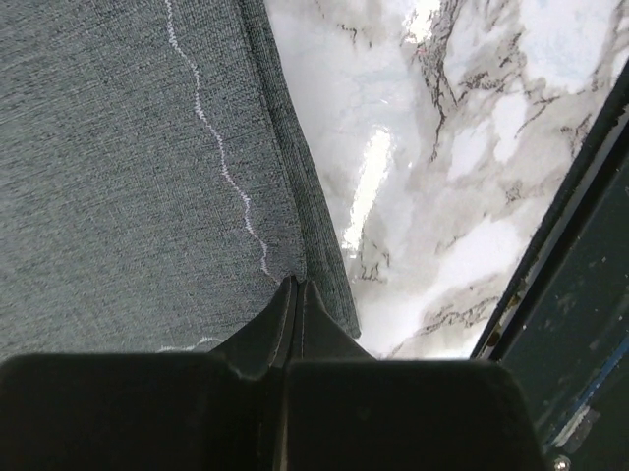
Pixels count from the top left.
Q1. From the camera, how far is point 543,235?
A1. 18.0 cm

Q2. From the camera, how far is point 30,91?
A2. 14.0 cm

Q3. From the camera, how far is point 536,279?
A3. 19.1 cm

Q4. From the camera, how far is point 182,78?
A4. 13.9 cm

Q5. From the camera, how far is point 476,259?
A5. 18.3 cm

